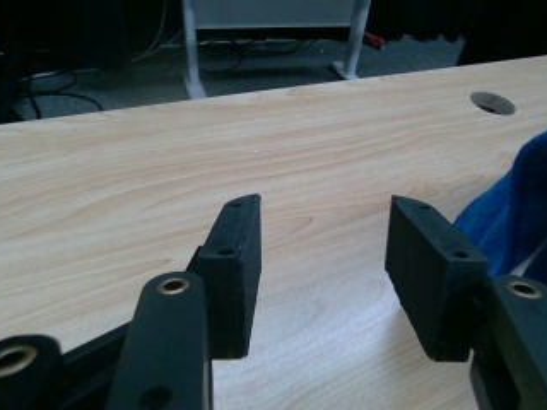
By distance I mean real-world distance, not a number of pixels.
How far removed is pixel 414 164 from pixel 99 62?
1.432m

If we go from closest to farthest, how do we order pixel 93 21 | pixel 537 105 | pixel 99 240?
pixel 99 240, pixel 537 105, pixel 93 21

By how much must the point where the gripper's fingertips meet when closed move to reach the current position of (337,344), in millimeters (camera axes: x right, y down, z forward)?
(20, 68, 85)

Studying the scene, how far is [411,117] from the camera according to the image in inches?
14.51

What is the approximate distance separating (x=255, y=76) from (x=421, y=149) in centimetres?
153.0

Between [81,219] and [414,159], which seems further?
[414,159]

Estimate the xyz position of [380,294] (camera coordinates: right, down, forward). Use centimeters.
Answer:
(6.5, 5.4, 22.1)

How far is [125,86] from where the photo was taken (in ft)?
5.213

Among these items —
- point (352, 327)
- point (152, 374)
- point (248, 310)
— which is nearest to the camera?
point (152, 374)

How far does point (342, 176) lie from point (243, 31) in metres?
1.848

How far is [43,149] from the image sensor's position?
0.292 meters

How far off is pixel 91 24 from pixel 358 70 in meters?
1.243

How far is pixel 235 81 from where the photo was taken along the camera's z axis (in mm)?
1689

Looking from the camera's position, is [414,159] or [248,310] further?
[414,159]

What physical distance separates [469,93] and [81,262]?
42.1 cm

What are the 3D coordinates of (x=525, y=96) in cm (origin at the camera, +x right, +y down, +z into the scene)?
(29.7, -12.8, 42.2)

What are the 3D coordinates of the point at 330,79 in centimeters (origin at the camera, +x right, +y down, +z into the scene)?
(28.0, -61.2, 179.7)

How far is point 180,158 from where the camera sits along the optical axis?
0.297 meters

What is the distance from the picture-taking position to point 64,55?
5.270ft

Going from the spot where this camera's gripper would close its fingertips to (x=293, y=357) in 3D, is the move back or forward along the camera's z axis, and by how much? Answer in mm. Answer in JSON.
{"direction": "forward", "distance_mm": 79}

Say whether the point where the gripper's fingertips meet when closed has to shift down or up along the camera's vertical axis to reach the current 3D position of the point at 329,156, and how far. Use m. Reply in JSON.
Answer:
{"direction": "up", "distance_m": 0.049}

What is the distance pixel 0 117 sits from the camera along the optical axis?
1.213 meters

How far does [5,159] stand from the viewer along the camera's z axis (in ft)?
0.922

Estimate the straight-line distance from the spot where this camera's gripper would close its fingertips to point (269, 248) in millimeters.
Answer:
130

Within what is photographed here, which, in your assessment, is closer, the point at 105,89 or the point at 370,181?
the point at 370,181

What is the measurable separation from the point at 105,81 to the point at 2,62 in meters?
0.349

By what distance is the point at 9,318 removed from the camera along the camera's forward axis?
0.198 meters
